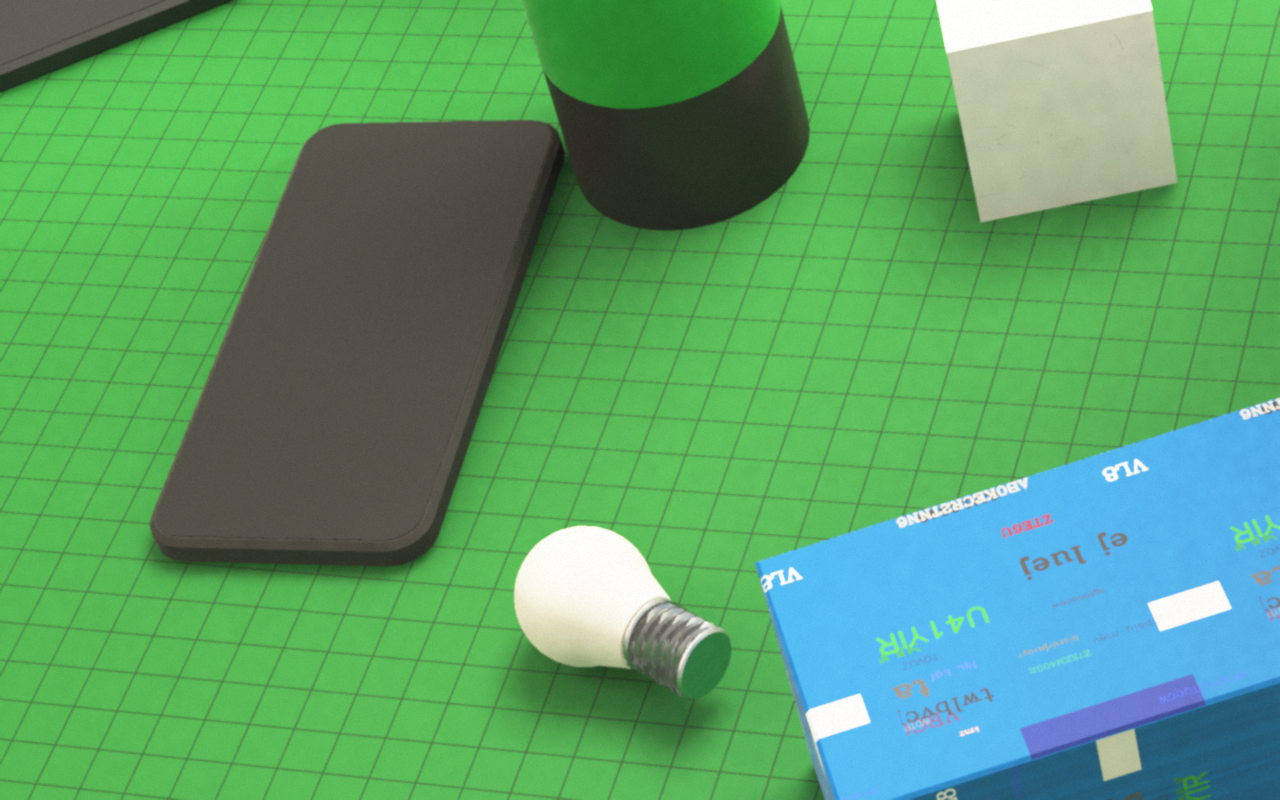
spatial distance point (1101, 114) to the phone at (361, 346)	18.4 cm
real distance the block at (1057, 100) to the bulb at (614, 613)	16.8 cm
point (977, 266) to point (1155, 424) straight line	6.9 cm
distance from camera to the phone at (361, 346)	83.4 cm
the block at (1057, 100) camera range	80.5 cm
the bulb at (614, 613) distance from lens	73.5 cm
